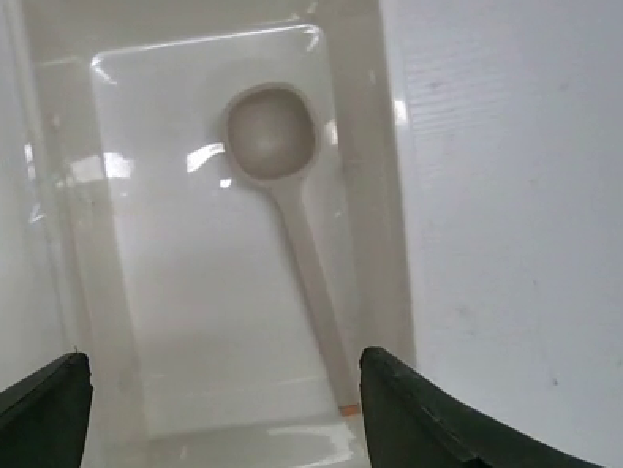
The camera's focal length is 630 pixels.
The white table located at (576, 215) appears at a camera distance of 0.352 m.
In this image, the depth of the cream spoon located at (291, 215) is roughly 0.328 m.
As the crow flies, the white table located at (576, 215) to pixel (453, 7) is 0.128 m.
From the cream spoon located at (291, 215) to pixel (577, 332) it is 0.171 m.
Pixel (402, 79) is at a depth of 0.241 m.
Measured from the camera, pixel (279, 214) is 0.327 m away.
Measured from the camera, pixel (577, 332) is 0.355 m away.
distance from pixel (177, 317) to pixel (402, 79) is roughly 0.165 m
